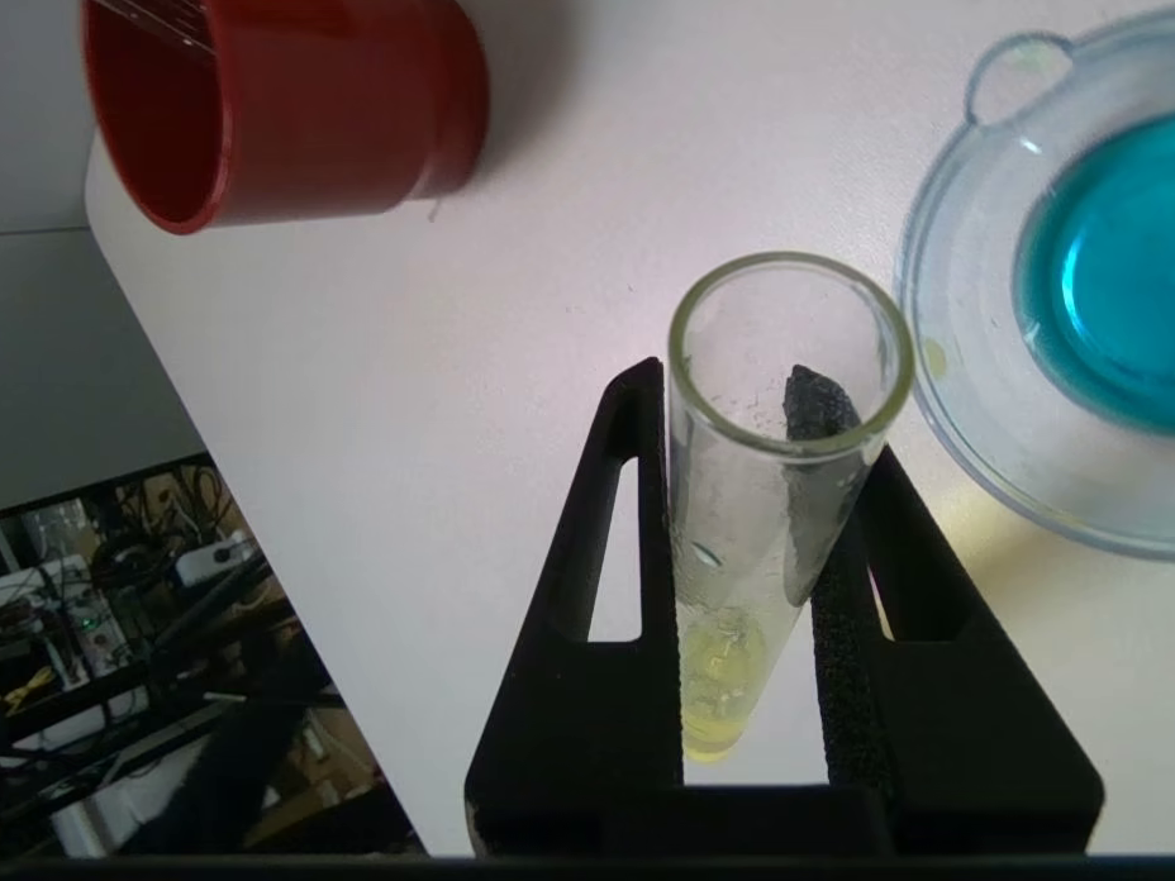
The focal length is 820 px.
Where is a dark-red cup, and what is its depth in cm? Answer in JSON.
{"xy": [315, 123], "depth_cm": 21.5}
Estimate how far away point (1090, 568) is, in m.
0.187
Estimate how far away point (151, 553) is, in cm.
257.4
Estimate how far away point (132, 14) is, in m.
0.235
